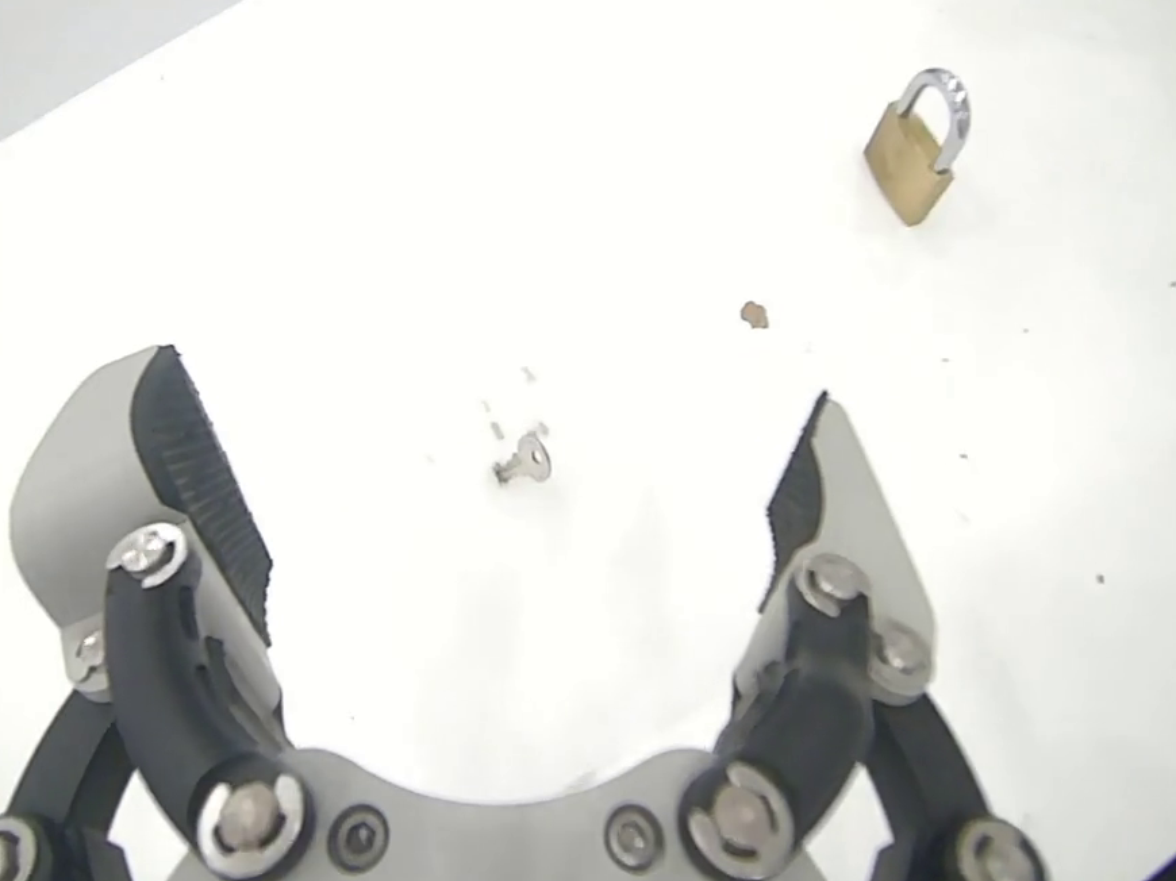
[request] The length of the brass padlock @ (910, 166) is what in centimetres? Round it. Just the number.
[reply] 6
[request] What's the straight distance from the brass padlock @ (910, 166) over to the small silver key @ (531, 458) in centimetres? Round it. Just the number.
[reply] 20
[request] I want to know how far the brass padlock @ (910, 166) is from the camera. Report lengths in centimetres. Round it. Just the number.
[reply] 27
